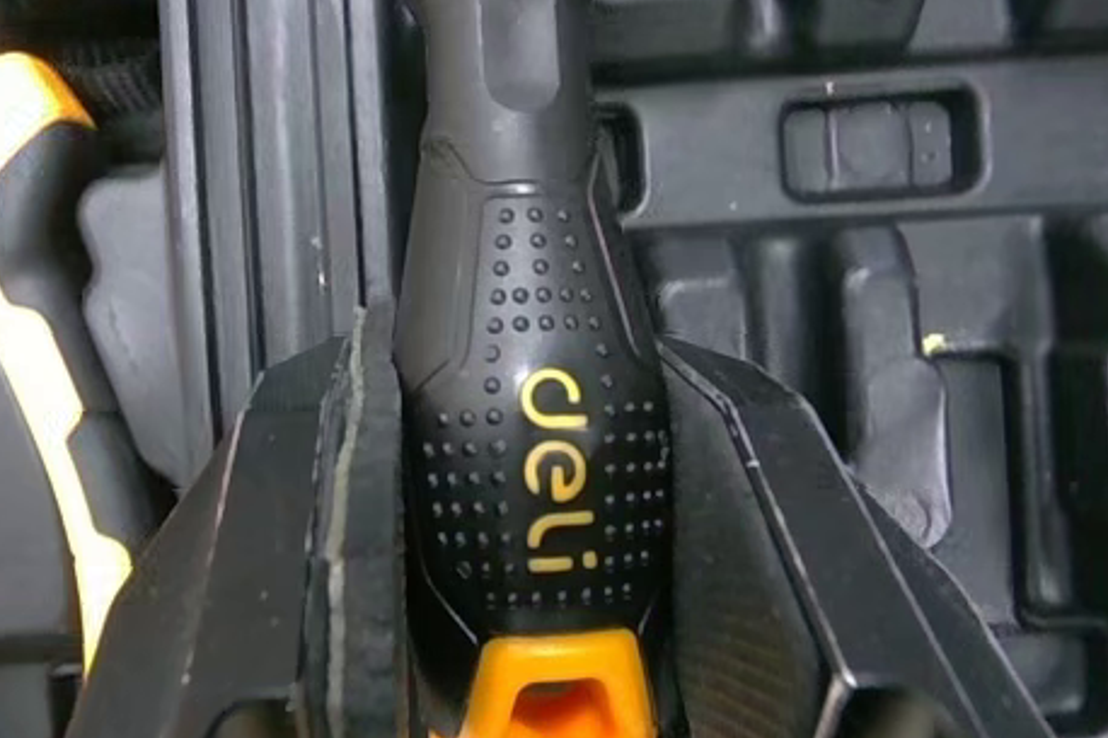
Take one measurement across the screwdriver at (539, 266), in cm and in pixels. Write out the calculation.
Actual size: about 2.0 cm
Opposite edges: (405, 273), (632, 262)
Size in the image = sqrt((632 - 405)^2 + (273 - 262)^2) = 227 px
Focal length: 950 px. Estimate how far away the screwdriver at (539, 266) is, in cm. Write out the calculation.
Depth = focal length * actual size / size in the image = 950 * 2.0 / 227 = 8.4 cm
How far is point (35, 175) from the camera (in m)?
0.11
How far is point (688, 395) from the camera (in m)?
0.08
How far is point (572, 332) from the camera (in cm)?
7.8
